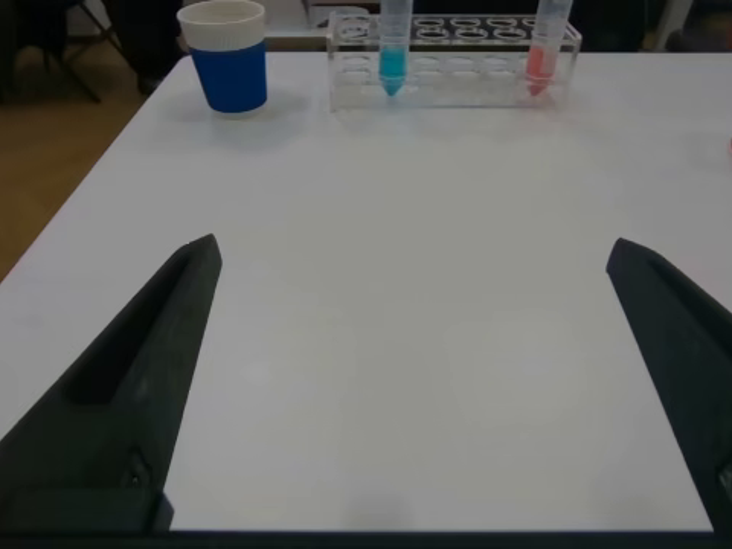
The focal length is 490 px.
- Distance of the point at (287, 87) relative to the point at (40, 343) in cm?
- approx. 36.5 cm
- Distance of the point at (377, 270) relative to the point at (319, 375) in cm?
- approx. 8.9 cm
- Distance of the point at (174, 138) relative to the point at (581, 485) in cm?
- approx. 42.5 cm
